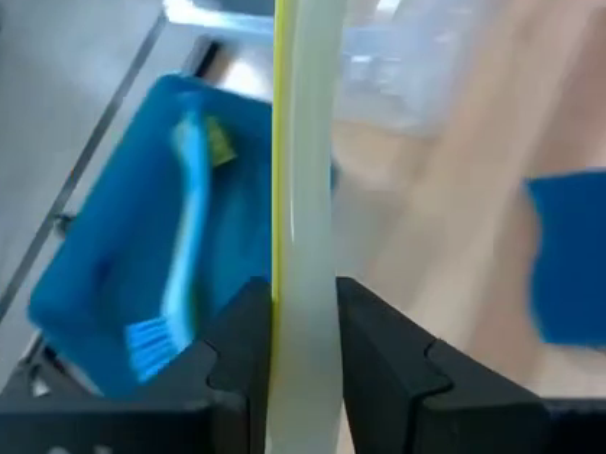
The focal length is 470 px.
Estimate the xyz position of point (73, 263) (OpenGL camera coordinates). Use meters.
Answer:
(-0.222, -0.036, -0.434)

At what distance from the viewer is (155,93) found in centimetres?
43.0

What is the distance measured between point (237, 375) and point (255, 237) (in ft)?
1.122

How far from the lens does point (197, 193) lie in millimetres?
417

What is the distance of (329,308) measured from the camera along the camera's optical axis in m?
0.094

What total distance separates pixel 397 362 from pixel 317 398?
30 mm

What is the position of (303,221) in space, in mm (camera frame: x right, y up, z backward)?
(0, 1, -95)

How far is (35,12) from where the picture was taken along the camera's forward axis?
2459 mm

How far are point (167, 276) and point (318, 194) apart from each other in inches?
14.31

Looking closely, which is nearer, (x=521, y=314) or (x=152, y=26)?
(x=521, y=314)

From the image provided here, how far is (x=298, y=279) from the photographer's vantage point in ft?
0.307

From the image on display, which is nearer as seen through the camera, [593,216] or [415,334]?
[415,334]

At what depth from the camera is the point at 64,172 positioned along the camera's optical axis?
1.947m

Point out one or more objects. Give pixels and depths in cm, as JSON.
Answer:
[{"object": "yellow-green dish brush", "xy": [298, 174], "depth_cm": 9.5}]

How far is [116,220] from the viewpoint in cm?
45.2

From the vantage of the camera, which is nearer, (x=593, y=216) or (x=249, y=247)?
(x=593, y=216)

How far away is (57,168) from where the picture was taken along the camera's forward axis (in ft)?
6.488

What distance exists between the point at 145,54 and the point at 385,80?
6.268 ft
